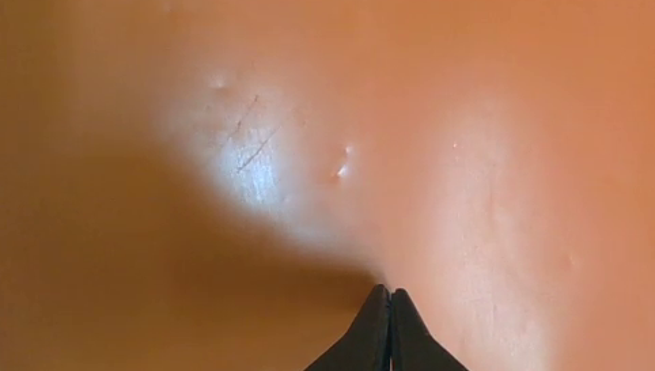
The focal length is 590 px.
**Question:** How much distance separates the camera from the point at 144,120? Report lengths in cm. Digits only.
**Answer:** 12.5

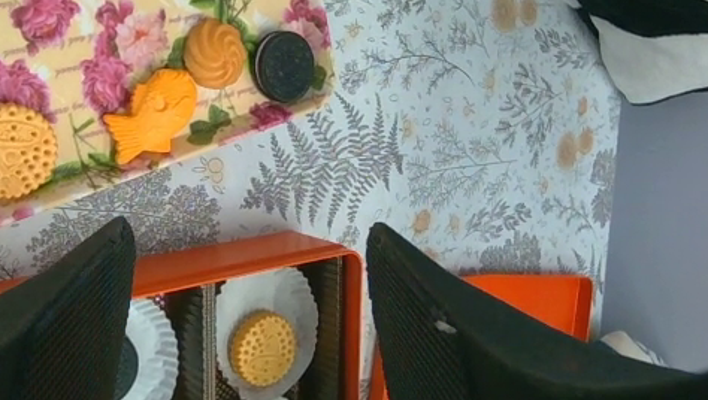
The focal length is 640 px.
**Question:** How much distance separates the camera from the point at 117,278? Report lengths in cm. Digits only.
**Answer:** 12.7

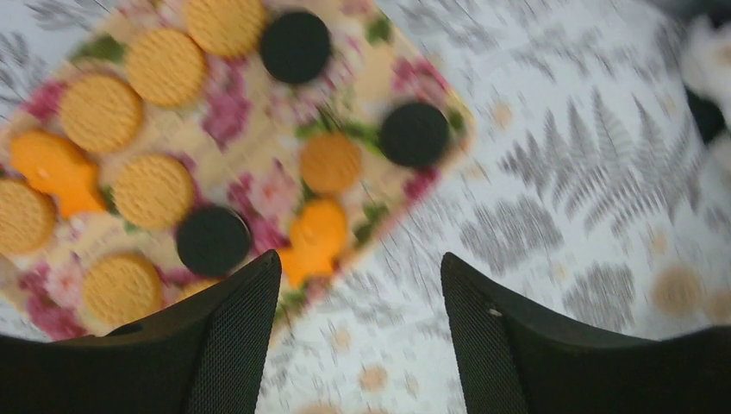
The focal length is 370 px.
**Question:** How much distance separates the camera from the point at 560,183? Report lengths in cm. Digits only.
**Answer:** 26.5

